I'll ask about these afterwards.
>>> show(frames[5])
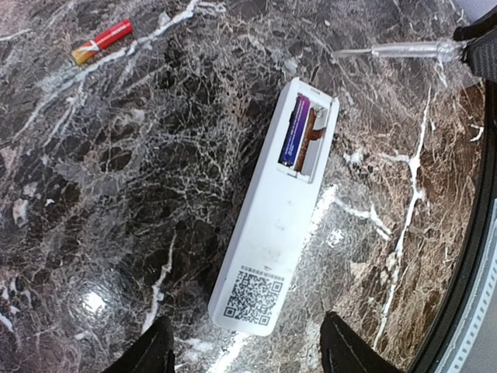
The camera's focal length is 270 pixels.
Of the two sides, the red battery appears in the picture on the left.
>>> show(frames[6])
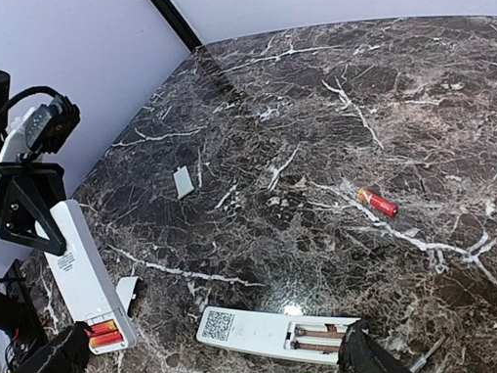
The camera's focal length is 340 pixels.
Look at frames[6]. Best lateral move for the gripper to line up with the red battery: right.
